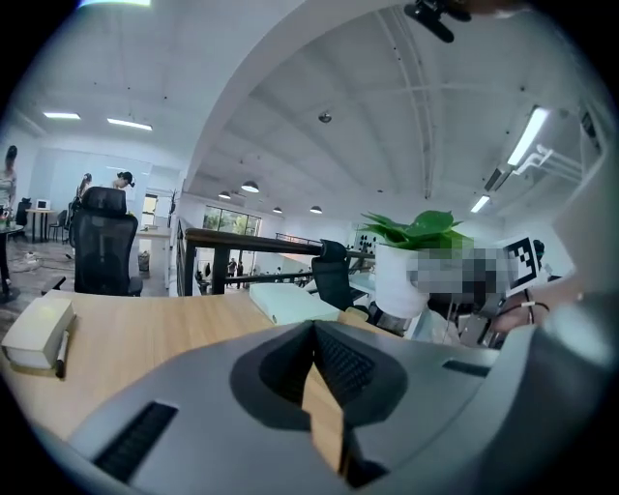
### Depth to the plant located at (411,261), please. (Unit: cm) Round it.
Approximately 16 cm.

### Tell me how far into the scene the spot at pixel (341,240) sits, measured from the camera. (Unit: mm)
That's 6376 mm.

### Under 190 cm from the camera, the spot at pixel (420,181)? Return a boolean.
false

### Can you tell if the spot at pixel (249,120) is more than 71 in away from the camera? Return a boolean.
true

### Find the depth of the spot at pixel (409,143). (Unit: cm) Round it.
244 cm, roughly.

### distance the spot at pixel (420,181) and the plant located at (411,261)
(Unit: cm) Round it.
roughly 545 cm

